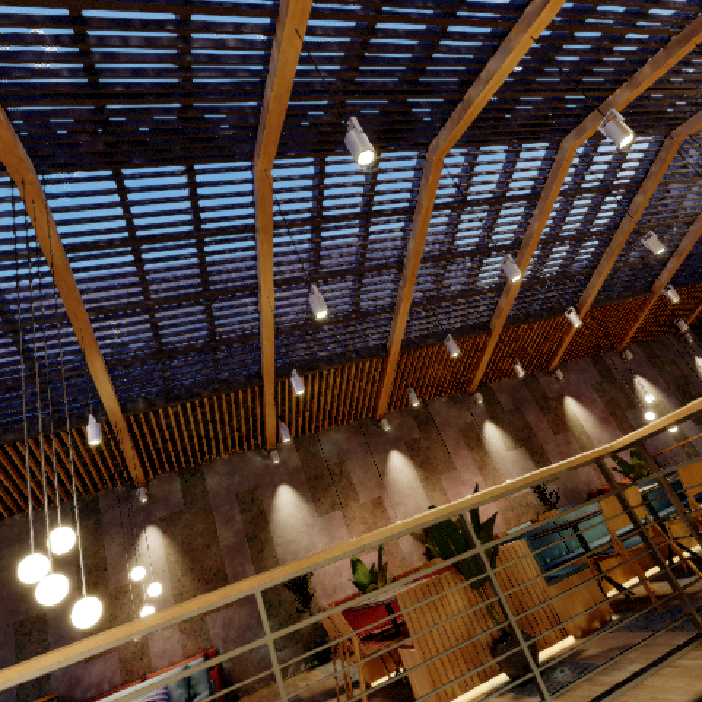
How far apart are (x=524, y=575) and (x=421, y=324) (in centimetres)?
685

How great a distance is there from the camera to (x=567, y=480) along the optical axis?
37.8ft

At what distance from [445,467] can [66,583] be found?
891 cm

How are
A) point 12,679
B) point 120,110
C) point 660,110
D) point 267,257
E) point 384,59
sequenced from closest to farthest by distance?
point 12,679
point 120,110
point 384,59
point 267,257
point 660,110

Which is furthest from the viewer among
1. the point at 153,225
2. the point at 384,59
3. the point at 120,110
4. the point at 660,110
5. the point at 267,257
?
the point at 660,110

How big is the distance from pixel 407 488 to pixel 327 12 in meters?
8.94

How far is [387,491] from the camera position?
34.2 feet

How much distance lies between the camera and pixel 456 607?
3.66 meters

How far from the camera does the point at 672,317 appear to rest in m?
14.3

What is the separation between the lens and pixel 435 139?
6.87 meters

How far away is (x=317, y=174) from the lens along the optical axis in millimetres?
6695

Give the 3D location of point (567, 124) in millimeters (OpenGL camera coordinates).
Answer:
(3516, 3684, -7645)

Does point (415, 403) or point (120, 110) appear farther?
point (415, 403)

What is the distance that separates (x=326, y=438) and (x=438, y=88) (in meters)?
7.41

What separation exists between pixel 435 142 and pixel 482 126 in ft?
2.69

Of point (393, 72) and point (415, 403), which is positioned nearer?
point (393, 72)

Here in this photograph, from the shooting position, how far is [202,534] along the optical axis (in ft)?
30.1

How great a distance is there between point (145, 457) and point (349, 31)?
7.89 meters

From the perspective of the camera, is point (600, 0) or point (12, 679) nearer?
point (12, 679)

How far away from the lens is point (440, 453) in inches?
439

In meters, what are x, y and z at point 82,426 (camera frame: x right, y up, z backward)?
(-4.56, -1.29, -7.87)

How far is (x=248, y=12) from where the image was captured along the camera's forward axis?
4.11m

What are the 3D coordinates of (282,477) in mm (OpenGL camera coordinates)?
(-1484, -2743, -10065)
